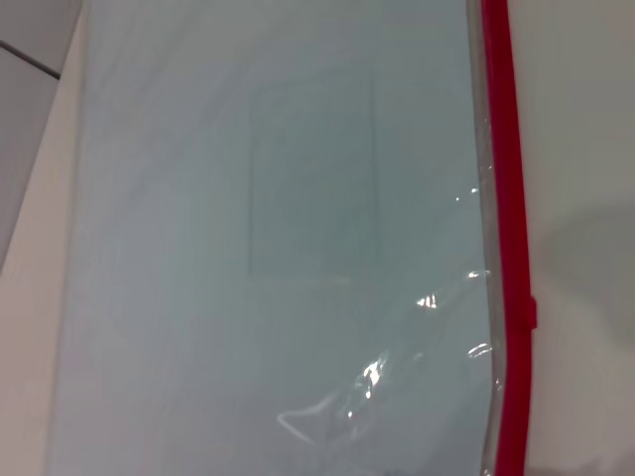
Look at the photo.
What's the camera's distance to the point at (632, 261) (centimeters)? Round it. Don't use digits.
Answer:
twenty-one centimetres
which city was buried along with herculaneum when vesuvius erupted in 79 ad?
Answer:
pompeii
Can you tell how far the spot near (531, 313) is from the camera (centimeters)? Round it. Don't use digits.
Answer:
twenty-two centimetres
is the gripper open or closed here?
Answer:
can't tell, no gripper clearly visible
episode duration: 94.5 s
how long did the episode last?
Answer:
the episode lasted 94.5 seconds.
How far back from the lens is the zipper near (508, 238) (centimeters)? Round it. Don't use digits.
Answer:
twenty-three centimetres
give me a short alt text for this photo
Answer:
clear plastic pouch with a red edge
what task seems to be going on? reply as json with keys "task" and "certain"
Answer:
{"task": "possibly handling or opening a clear plastic pouch", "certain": false}
